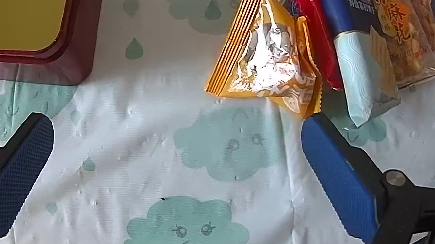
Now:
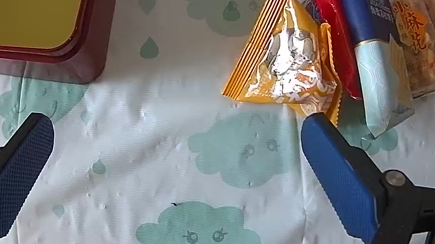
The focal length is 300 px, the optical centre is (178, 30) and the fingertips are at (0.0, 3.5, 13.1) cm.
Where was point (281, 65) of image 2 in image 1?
[260, 60]
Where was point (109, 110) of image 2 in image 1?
[97, 109]
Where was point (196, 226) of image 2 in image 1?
[184, 220]
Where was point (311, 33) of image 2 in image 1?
[288, 27]
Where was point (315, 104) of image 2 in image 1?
[296, 96]
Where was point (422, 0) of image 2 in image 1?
out of view
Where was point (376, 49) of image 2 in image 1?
[355, 40]
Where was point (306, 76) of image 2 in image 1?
[284, 69]
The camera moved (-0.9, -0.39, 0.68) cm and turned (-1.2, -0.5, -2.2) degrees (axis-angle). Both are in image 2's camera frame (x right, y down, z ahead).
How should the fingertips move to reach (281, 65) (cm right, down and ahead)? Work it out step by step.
In image 1: (260, 60)
Lens distortion: too large to triangulate
Estimated depth ≈ 14.8 cm
Right of the camera ≈ 5.3 cm
Down from the camera ≈ 1.9 cm
From the fingertips = (right, down, depth) - fingertips = (5.3, 1.9, 14.8) - (0.0, 3.5, 13.1) = (5.3, -1.6, 1.7) cm
Between the fingers? no
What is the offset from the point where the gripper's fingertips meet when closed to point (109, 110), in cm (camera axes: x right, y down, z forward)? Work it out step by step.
In image 1: (97, 109)
Lens distortion: too large to triangulate
Estimated depth ≈ 16.5 cm
Right of the camera ≈ -4.0 cm
Down from the camera ≈ 4.6 cm
From the fingertips = (right, down, depth) - fingertips = (-4.0, 4.6, 16.5) - (0.0, 3.5, 13.1) = (-4.0, 1.1, 3.4) cm
Between the fingers? no
